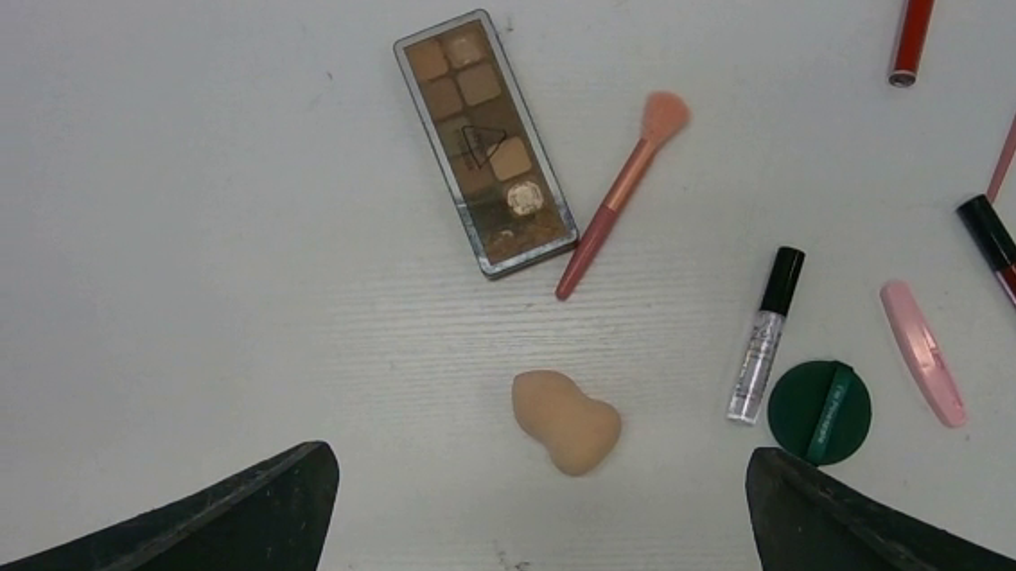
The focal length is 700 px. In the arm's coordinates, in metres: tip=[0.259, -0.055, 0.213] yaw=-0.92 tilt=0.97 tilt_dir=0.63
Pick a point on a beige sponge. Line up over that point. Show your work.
Beige sponge: at (571, 424)
Going straight down, the gripper lands at: (546, 447)
Offset right in the picture ≈ 0.011 m
Offset up in the picture ≈ 0.011 m
Picture right, in the arm's axes = (cos(yaw), sin(yaw)) = (cos(-0.92), sin(-0.92)) = (0.606, -0.796)
Picture up, in the arm's axes = (-sin(yaw), cos(yaw)) = (0.796, 0.606)
Move = offset right × picture right + offset up × picture up = 0.011 × (0.606, -0.796) + 0.011 × (0.796, 0.606) = (0.015, -0.002) m
New position = tip + move = (0.259, -0.055) + (0.015, -0.002) = (0.274, -0.057) m
Length of the move = √(0.015² + (-0.002)²) = 0.015 m
Already lined up (within 0.02 m)? 0.015 < 0.02, so yes
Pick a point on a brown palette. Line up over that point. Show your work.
Brown palette: at (512, 209)
Going straight down, the gripper lands at: (546, 447)
Offset right in the picture ≈ -0.018 m
Offset up in the picture ≈ 0.117 m
Picture right, in the arm's axes = (cos(yaw), sin(yaw)) = (cos(-0.92), sin(-0.92)) = (0.606, -0.796)
Picture up, in the arm's axes = (-sin(yaw), cos(yaw)) = (0.796, 0.606)
Move = offset right × picture right + offset up × picture up = -0.018 × (0.606, -0.796) + 0.117 × (0.796, 0.606) = (0.082, 0.085) m
New position = tip + move = (0.259, -0.055) + (0.082, 0.085) = (0.341, 0.030) m
Length of the move = √(0.082² + 0.085²) = 0.118 m
Already lined up (within 0.02 m)? 0.118 ≥ 0.02, so no
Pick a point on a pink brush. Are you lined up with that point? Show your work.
Pink brush: at (665, 115)
Going straight down, the gripper lands at: (546, 447)
Offset right in the picture ≈ 0.058 m
Offset up in the picture ≈ 0.165 m
Picture right, in the arm's axes = (cos(yaw), sin(yaw)) = (cos(-0.92), sin(-0.92)) = (0.606, -0.796)
Picture up, in the arm's axes = (-sin(yaw), cos(yaw)) = (0.796, 0.606)
Move = offset right × picture right + offset up × picture up = 0.058 × (0.606, -0.796) + 0.165 × (0.796, 0.606) = (0.166, 0.054) m
New position = tip + move = (0.259, -0.055) + (0.166, 0.054) = (0.425, -0.001) m
Length of the move = √(0.166² + 0.054²) = 0.175 m
Lined up (within 0.02 m)? 0.175 ≥ 0.02, so no
